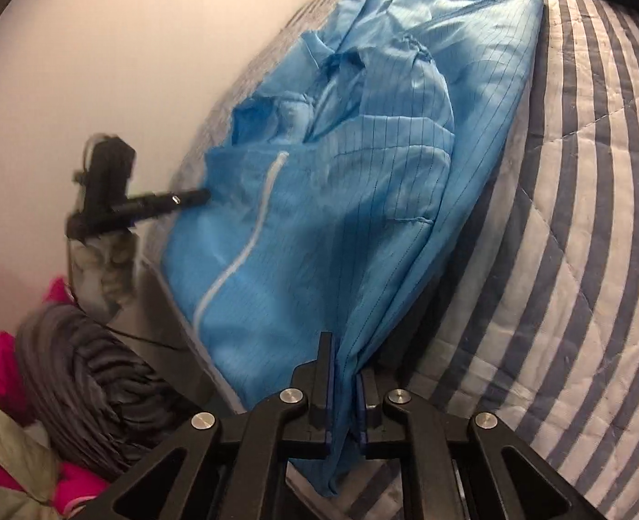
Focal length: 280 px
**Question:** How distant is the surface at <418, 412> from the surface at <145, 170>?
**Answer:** roughly 56.8 centimetres

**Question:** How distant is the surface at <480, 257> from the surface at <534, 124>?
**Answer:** roughly 10.1 centimetres

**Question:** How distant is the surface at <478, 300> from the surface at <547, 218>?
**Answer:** roughly 6.2 centimetres

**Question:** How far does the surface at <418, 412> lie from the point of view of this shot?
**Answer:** roughly 6.9 centimetres

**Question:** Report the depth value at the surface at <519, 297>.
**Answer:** roughly 11.9 centimetres

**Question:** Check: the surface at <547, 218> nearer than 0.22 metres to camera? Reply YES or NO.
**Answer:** YES

